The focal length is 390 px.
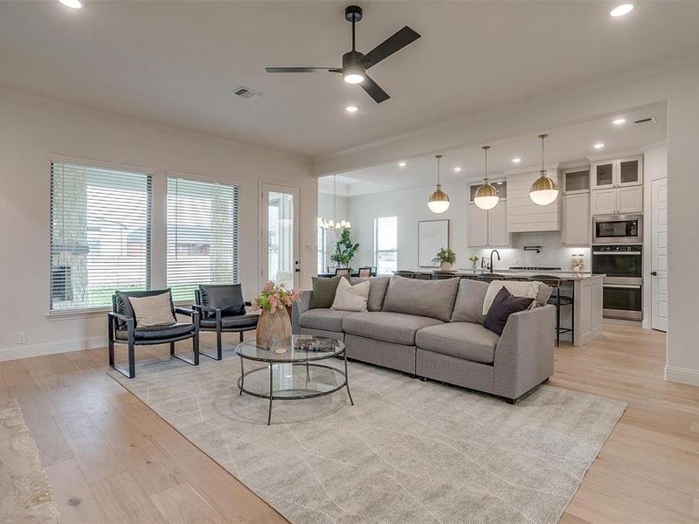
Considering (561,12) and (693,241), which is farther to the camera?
(693,241)

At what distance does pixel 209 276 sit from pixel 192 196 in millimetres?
1197

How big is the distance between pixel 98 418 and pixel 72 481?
86 cm

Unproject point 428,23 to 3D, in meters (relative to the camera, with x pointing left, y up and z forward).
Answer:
(-0.60, 1.80, 2.93)

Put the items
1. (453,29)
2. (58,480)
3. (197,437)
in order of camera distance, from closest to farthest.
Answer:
(58,480) < (197,437) < (453,29)

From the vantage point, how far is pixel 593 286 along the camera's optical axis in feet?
17.7

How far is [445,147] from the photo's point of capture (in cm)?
515

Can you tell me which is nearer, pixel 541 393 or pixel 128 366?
pixel 541 393

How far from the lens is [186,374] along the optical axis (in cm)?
383

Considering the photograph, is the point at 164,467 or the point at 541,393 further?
the point at 541,393

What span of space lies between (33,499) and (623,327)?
7521 millimetres

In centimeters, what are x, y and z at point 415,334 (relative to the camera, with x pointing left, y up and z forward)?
(-62, -68, 363)

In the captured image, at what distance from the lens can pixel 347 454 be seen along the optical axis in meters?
2.27

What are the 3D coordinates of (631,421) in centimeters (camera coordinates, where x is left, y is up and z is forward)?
(-200, -113, 273)

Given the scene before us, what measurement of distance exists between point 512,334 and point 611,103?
2.64 metres

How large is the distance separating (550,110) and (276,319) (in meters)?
3.64

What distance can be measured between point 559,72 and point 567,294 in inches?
112

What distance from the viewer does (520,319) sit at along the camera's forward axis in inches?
118

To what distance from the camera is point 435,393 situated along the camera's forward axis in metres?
3.27

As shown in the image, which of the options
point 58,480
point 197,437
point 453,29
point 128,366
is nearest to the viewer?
point 58,480

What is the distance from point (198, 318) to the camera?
13.6 feet

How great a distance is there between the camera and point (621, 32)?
300 cm

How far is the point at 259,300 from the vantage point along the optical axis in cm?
318
